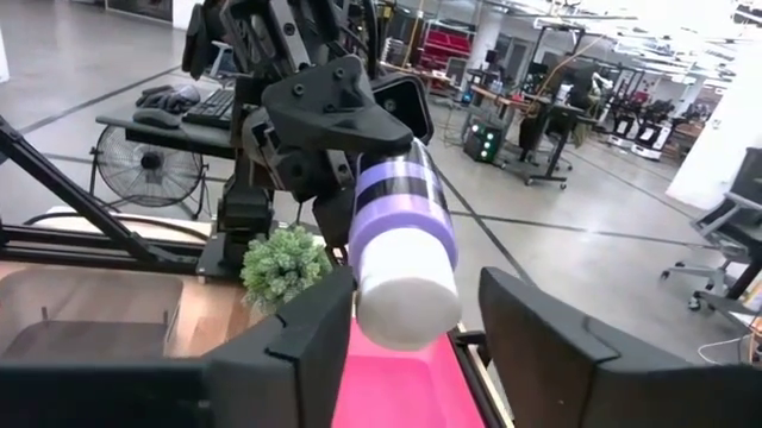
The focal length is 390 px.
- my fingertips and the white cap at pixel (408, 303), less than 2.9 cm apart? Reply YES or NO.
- YES
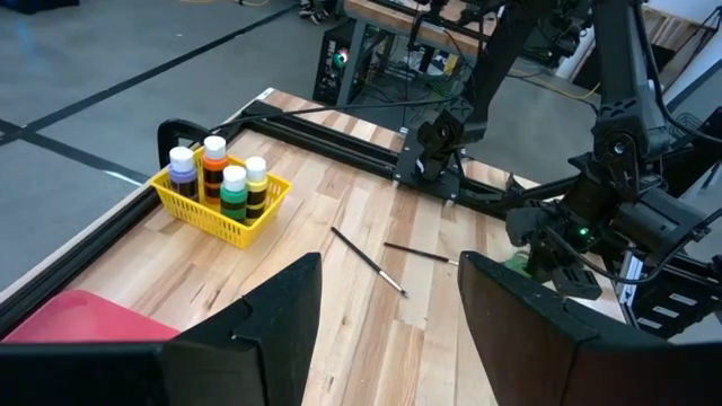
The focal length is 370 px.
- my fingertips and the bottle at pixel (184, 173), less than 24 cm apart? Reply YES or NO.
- NO
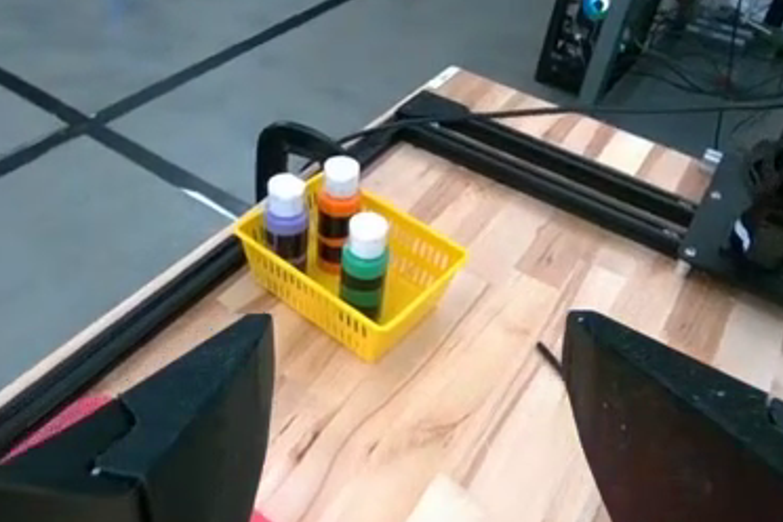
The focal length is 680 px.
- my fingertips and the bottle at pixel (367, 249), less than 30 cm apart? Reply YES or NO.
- NO
